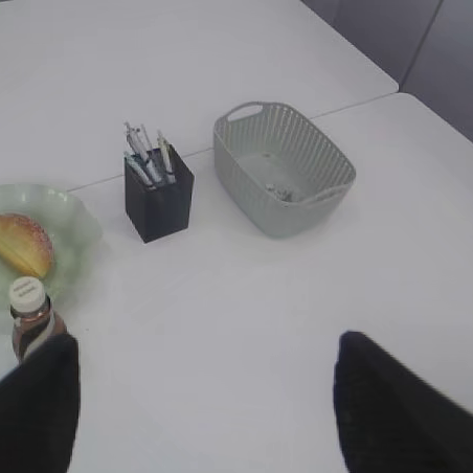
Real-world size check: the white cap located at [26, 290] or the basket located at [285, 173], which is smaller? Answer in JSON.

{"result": "white cap"}

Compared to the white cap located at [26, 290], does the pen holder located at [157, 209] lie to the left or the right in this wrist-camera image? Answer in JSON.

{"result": "right"}

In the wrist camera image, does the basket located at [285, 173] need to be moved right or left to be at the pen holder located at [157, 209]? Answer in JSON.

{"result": "left"}

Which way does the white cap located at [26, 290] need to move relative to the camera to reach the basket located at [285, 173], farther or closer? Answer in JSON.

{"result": "farther"}

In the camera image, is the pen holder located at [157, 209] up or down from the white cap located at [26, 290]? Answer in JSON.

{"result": "up"}

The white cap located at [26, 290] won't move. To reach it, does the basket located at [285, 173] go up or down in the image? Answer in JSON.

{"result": "down"}

